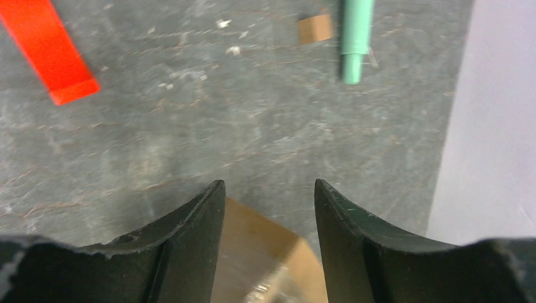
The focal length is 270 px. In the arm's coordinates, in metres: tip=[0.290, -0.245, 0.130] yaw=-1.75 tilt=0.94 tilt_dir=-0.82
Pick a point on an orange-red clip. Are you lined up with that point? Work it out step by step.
Orange-red clip: pixel (28, 16)
Where the gripper would land, going straight down: (183, 155)
Gap right in the picture ≈ -0.091 m
Gap up in the picture ≈ 0.095 m
Picture right, in the arm's axes = (cos(yaw), sin(yaw)) = (cos(-1.75), sin(-1.75)) = (-0.178, -0.984)
Picture up, in the arm's axes = (-sin(yaw), cos(yaw)) = (0.984, -0.178)
Move = gap right × picture right + gap up × picture up = -0.091 × (-0.178, -0.984) + 0.095 × (0.984, -0.178) = (0.110, 0.073) m
New position = tip + move = (0.290, -0.245) + (0.110, 0.073) = (0.400, -0.172) m
Distance to move = √(0.110² + 0.073²) = 0.132 m
Lined up (within 0.02 m)? 0.132 ≥ 0.02, so no
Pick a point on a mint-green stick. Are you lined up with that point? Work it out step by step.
Mint-green stick: pixel (354, 31)
Where the gripper would land, going straight down: (183, 155)
Gap right in the picture ≈ 0.204 m
Gap up in the picture ≈ 0.127 m
Picture right, in the arm's axes = (cos(yaw), sin(yaw)) = (cos(-1.75), sin(-1.75)) = (-0.178, -0.984)
Picture up, in the arm's axes = (-sin(yaw), cos(yaw)) = (0.984, -0.178)
Move = gap right × picture right + gap up × picture up = 0.204 × (-0.178, -0.984) + 0.127 × (0.984, -0.178) = (0.089, -0.223) m
New position = tip + move = (0.290, -0.245) + (0.089, -0.223) = (0.379, -0.468) m
Distance to move = √(0.089² + (-0.223)²) = 0.240 m
Lined up (within 0.02 m)? 0.240 ≥ 0.02, so no
